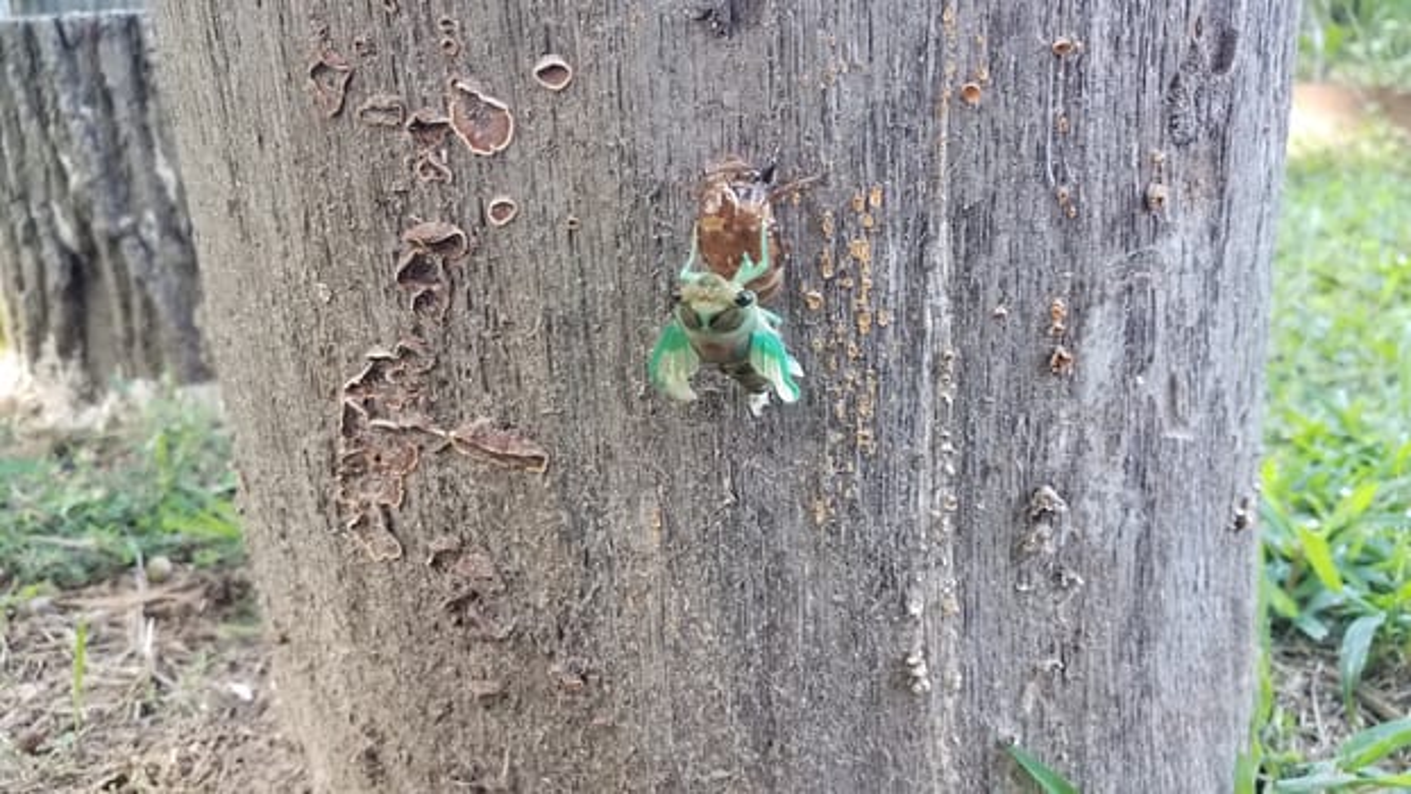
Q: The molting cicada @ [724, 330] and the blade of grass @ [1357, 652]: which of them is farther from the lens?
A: blade of grass
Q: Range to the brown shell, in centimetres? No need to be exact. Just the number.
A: 39
